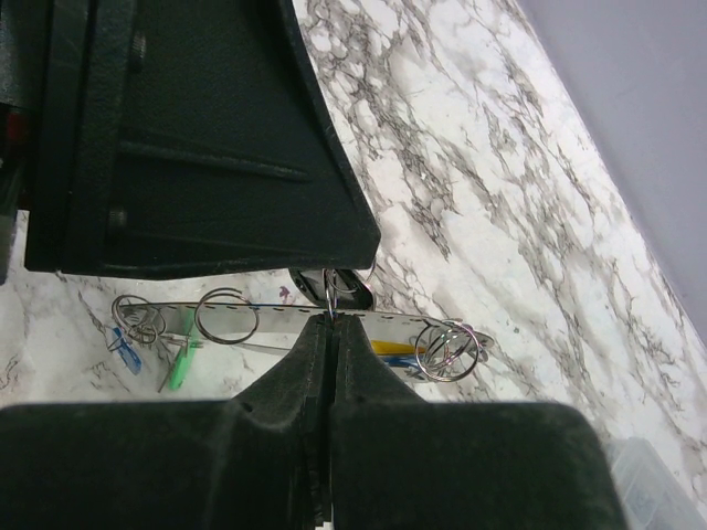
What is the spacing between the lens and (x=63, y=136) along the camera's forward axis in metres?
0.070

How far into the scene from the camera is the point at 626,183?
59.3 centimetres

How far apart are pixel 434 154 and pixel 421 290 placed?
0.511ft

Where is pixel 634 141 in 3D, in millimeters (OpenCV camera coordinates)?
(369, -168, 569)

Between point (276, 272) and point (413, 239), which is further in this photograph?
point (413, 239)

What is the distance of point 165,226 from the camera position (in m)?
0.092

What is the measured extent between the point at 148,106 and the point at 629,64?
64.3 centimetres

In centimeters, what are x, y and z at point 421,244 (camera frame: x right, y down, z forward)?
(6.3, -2.3, 42.3)

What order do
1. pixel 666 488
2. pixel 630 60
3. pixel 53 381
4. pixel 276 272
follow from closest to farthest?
pixel 53 381 < pixel 276 272 < pixel 666 488 < pixel 630 60

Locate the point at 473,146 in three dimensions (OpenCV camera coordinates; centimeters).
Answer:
(13.3, -13.9, 49.2)

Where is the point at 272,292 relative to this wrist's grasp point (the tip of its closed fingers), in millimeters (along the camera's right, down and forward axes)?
(-62, 0, 199)

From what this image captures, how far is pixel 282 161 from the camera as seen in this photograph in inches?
4.06

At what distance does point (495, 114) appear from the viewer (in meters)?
0.524

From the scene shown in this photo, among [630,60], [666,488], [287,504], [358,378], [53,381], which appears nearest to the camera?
[287,504]

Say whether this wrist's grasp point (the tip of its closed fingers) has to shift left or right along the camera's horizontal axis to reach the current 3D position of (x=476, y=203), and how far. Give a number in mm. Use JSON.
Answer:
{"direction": "right", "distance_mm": 136}

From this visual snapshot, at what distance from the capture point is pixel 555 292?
483mm

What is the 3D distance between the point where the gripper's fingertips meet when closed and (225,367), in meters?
0.199

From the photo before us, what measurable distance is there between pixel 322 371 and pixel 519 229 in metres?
0.443

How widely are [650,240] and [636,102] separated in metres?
0.184

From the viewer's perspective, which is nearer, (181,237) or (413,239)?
(181,237)

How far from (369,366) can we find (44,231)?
67 mm

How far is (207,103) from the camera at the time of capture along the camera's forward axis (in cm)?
8.8

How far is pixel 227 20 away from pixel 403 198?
1.160 ft

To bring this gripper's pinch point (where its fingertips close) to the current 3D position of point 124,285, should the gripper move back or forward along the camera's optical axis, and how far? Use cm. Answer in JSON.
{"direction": "forward", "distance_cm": 15.7}

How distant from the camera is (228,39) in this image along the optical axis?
0.281 feet

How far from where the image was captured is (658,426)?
49.5 centimetres

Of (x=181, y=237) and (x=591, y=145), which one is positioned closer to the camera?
(x=181, y=237)
